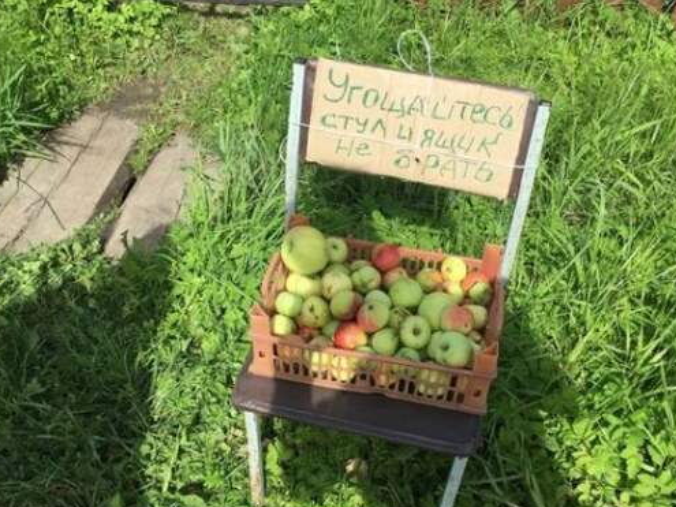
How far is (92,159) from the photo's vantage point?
3737mm

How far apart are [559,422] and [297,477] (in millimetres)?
990

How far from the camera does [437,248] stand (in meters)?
3.18

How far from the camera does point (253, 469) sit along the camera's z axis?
2.37 m

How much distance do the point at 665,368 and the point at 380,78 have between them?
1.61 meters

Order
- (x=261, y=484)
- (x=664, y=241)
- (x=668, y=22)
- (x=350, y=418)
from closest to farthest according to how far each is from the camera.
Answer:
(x=350, y=418), (x=261, y=484), (x=664, y=241), (x=668, y=22)

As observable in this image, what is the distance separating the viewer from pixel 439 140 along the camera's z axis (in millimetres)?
1954

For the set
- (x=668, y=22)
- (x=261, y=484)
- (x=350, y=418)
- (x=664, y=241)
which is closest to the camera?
(x=350, y=418)

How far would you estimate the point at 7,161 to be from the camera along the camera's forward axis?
3.65m

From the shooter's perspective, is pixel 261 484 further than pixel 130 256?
No

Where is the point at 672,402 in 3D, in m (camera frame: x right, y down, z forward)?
(1.22, 0.54, 2.55)

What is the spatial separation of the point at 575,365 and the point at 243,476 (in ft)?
4.36

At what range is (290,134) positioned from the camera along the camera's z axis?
2080 millimetres

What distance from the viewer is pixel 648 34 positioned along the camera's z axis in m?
4.30

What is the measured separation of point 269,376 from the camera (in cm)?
203

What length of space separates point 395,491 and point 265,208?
52.1 inches

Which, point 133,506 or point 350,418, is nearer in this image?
point 350,418

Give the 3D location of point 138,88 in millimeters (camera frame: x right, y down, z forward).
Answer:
(-1156, -958, 4211)

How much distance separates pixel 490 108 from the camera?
187cm

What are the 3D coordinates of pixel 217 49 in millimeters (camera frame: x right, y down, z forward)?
(-745, -1264, 4497)

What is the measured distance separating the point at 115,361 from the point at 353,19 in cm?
238

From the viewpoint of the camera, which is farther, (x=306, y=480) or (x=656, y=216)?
(x=656, y=216)

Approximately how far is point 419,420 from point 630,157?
2.08 meters
